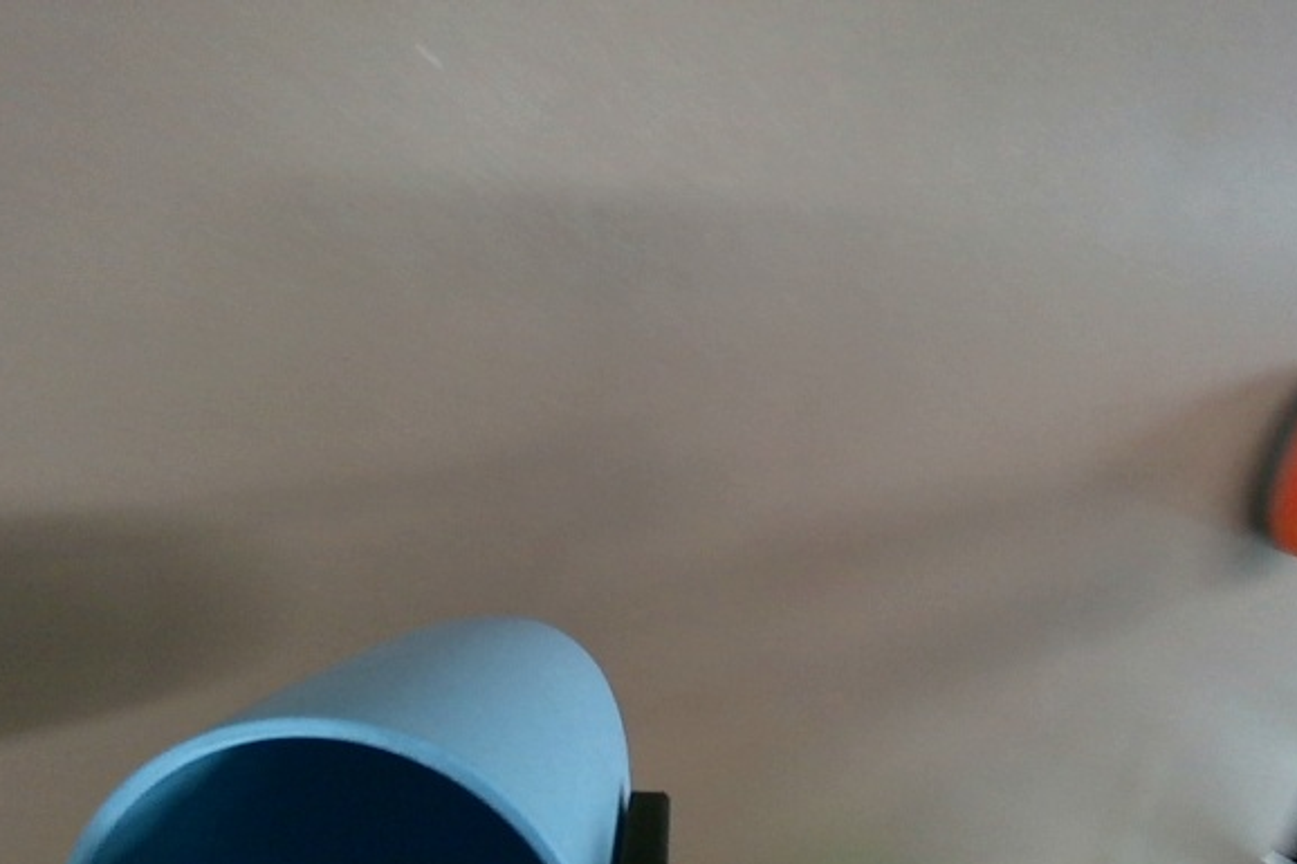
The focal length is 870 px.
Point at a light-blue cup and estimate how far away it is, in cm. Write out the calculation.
Location: (452, 761)
Opposite edges: (100, 810), (612, 850)
Size in pixels = sqrt((612 - 100)^2 + (850 - 810)^2) = 514 px
True size: about 7.2 cm
Depth = focal length * true size / size in pixels = 870 * 7.2 / 514 = 12.2 cm
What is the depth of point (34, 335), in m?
0.247
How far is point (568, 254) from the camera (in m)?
0.327
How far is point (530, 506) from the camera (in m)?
0.356
